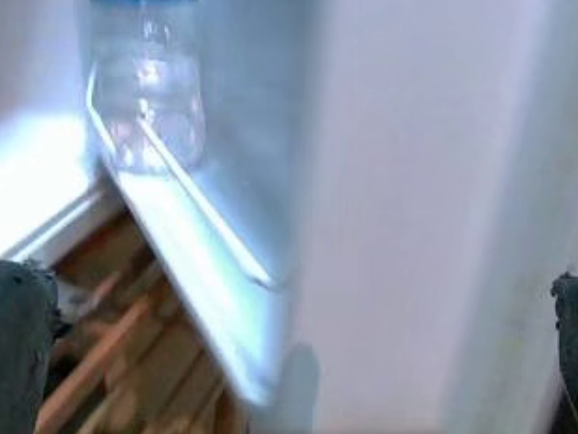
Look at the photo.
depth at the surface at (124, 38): 0.428 m.
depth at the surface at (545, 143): 0.197 m.
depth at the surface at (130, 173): 0.450 m.
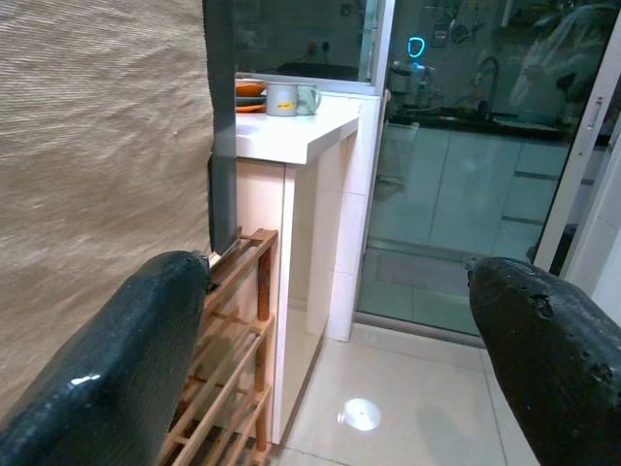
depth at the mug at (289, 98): 0.933 m.
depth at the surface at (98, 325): 0.064 m.
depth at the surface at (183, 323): 0.081 m.
